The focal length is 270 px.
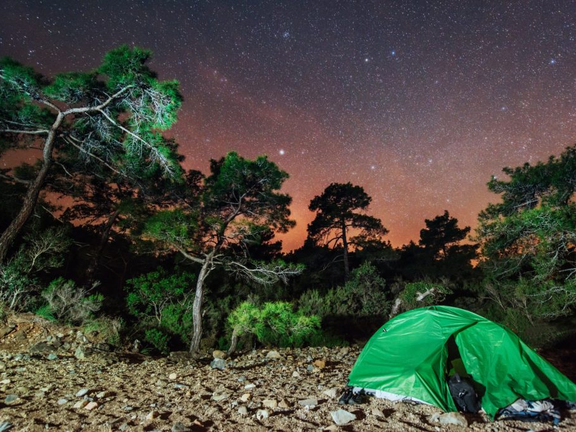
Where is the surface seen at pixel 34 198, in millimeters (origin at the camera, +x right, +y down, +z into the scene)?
(-7971, -562, 8311)

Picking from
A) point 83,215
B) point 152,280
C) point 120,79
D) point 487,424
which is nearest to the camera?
point 487,424

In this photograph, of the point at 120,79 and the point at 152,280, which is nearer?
the point at 120,79

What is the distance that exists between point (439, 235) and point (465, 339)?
24.1 m

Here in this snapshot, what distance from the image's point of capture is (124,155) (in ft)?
32.1

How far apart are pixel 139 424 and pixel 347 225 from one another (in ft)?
55.7

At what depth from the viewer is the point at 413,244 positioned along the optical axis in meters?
27.9

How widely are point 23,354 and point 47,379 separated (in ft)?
5.74

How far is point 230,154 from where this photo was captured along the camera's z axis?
8.28 metres

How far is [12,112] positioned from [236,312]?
9341mm

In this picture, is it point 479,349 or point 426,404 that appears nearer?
point 426,404

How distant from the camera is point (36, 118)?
855cm

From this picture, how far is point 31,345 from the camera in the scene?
591 centimetres

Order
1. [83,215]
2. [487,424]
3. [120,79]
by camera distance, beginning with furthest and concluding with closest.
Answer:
[83,215] → [120,79] → [487,424]

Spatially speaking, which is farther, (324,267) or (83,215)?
(324,267)

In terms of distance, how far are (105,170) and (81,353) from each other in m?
8.20

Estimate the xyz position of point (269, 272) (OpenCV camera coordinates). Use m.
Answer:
(-0.63, 1.83, 8.86)

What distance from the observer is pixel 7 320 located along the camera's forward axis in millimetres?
6346

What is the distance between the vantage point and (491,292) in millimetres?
16111

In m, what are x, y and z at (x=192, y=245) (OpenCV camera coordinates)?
(-3.05, 0.94, 8.62)

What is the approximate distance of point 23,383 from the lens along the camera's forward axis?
13.6 ft

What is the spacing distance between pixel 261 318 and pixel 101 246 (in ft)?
28.2

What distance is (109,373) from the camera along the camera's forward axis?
16.4 ft
